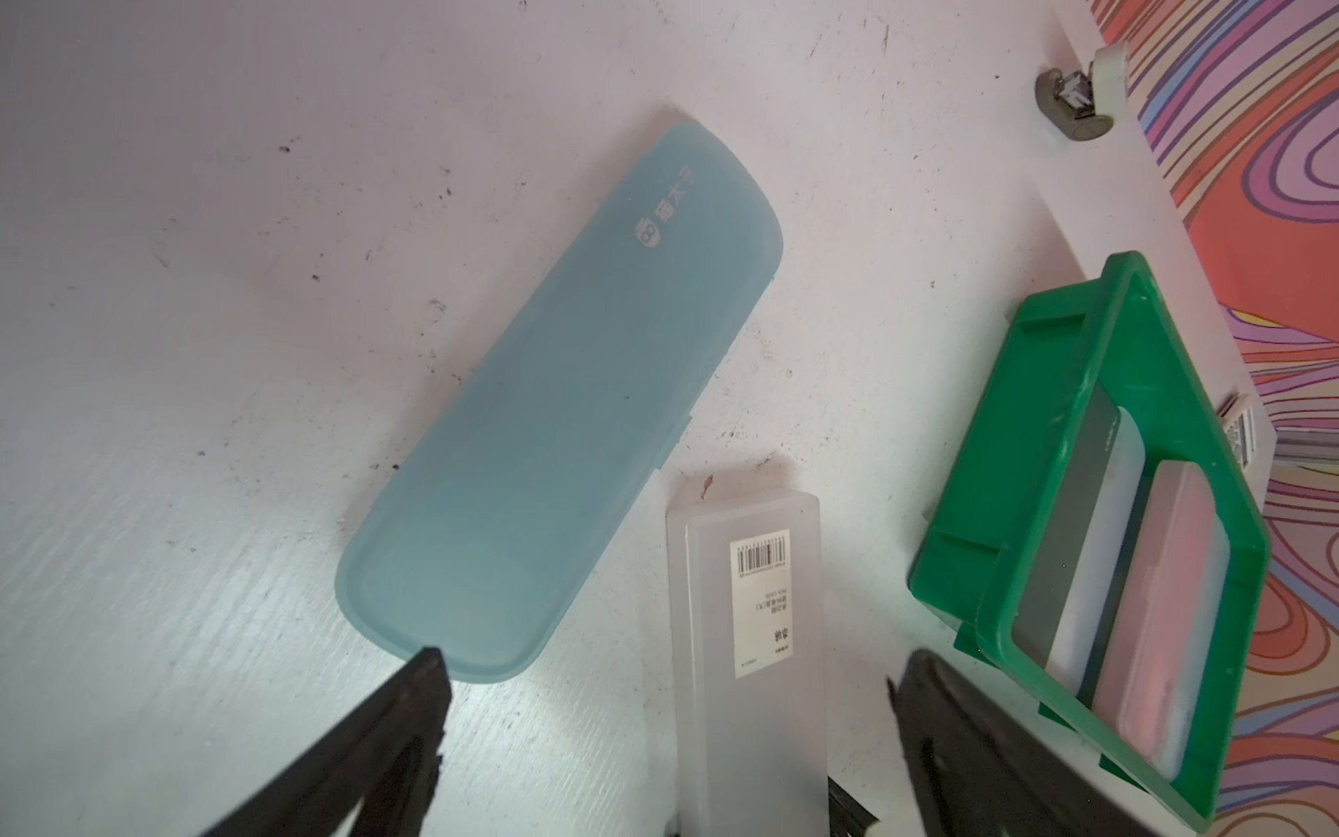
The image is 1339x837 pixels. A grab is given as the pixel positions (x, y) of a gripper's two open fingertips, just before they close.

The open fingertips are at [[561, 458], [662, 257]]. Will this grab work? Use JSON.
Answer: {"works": false, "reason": "too_narrow"}

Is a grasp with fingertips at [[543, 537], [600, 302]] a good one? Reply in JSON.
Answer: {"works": false, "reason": "too_narrow"}

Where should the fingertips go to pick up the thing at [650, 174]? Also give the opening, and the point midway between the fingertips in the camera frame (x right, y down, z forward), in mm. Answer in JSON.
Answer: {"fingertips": [[516, 282], [695, 412]], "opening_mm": 90, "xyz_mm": [-23, -22, 193]}

